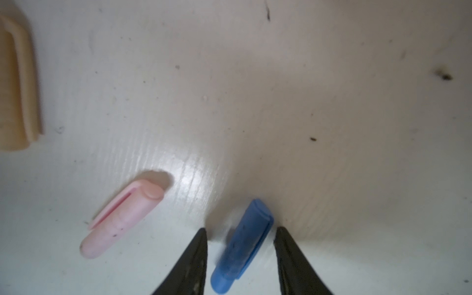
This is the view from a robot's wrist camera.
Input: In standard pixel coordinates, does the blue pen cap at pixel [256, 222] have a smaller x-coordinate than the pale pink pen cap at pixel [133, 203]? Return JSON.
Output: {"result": "no"}
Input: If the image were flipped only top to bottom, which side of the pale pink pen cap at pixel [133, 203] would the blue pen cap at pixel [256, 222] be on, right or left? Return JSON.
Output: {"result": "right"}
